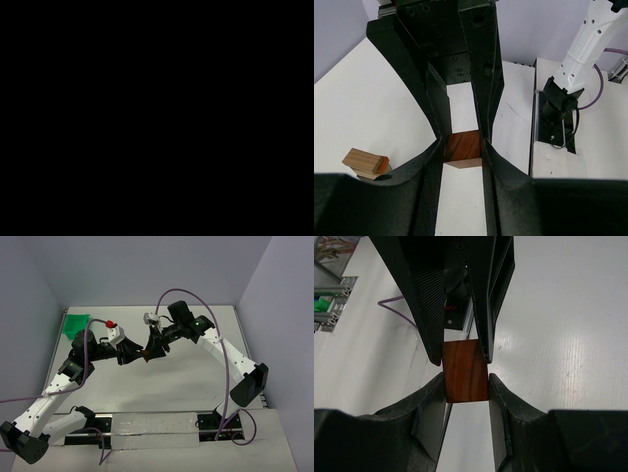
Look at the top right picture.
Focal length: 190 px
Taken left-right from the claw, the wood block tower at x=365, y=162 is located 7.0 inches left.
